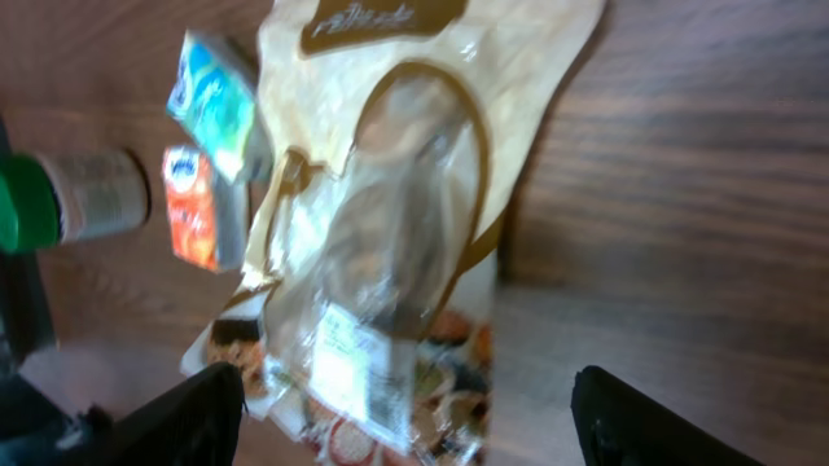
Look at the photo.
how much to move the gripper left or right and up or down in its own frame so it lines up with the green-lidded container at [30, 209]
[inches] Go 9.8 inches to the left and 1.1 inches down.
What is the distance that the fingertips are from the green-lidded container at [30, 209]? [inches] The green-lidded container at [30, 209] is 12.1 inches away.
